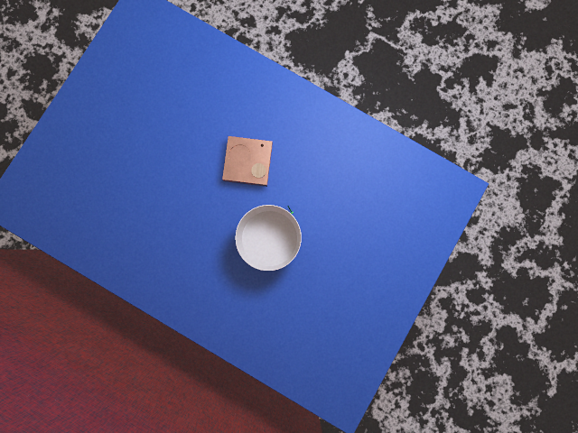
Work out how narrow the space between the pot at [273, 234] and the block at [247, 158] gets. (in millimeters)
52

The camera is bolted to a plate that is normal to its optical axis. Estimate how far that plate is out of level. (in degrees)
5

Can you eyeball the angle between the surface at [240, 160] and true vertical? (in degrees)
89

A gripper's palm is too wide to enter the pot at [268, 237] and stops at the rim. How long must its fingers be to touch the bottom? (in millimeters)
65

